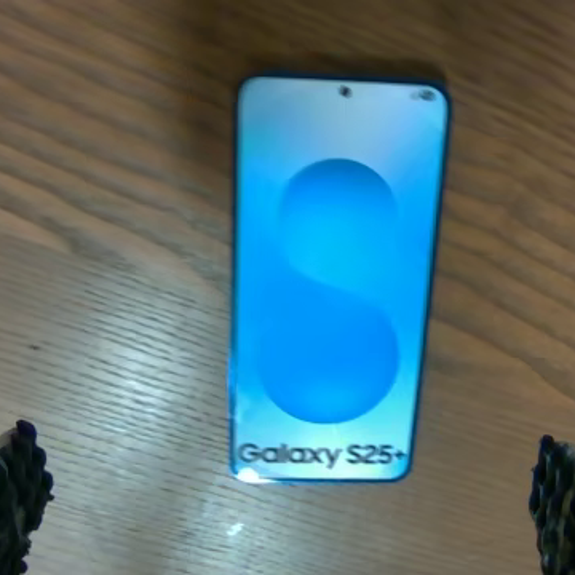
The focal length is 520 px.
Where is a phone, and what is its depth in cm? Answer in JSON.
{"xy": [341, 136], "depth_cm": 17.9}
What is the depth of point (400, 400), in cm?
20.6
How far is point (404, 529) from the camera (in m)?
0.23
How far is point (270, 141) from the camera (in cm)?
17.7
